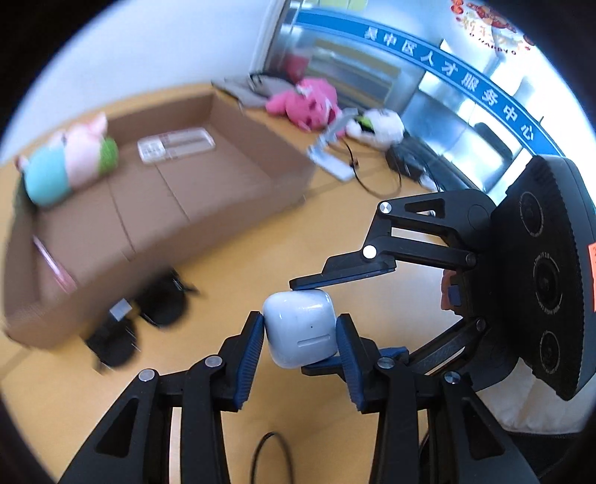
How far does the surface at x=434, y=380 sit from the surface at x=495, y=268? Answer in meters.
Approximately 0.070m
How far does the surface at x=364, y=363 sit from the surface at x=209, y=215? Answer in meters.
Approximately 0.191m
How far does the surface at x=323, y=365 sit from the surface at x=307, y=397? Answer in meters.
Approximately 0.121m
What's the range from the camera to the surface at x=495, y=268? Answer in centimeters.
Approximately 8.9cm
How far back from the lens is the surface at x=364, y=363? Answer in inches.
Approximately 3.1in
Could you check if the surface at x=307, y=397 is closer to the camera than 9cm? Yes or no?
No
